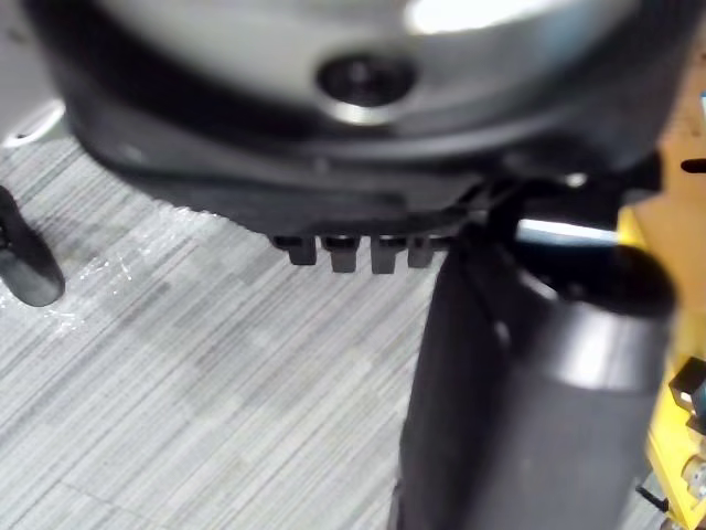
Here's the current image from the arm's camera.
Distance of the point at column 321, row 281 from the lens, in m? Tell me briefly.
The z-distance from the camera to the point at column 321, row 281 is 0.612 meters.
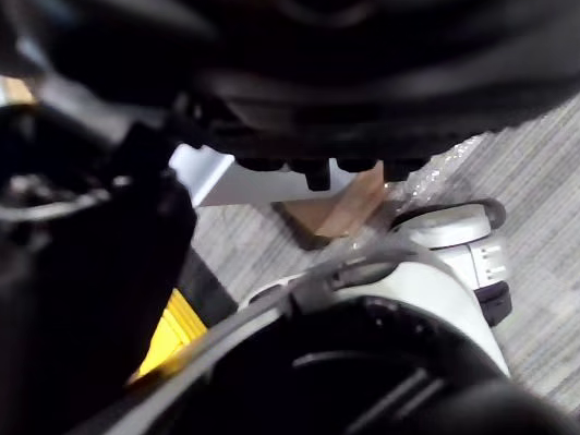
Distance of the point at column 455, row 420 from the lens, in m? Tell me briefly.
The z-distance from the camera to the point at column 455, row 420 is 0.083 meters.
